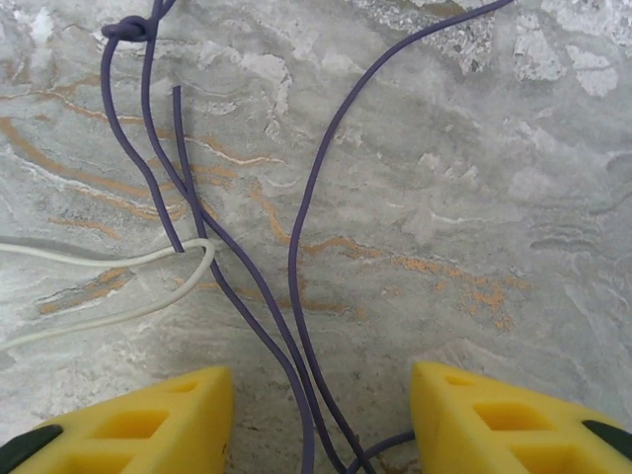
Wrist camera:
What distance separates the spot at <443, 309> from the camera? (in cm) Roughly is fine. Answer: The spot at <443, 309> sits about 10 cm away.
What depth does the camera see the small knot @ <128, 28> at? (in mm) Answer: About 98 mm from the camera.
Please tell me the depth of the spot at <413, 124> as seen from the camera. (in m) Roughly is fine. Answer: It's roughly 0.10 m from the lens.
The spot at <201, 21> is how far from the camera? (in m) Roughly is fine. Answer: Depth: 0.10 m.
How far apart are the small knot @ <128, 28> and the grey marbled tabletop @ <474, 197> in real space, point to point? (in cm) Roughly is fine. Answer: roughly 10 cm
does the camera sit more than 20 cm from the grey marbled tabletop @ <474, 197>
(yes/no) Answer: No
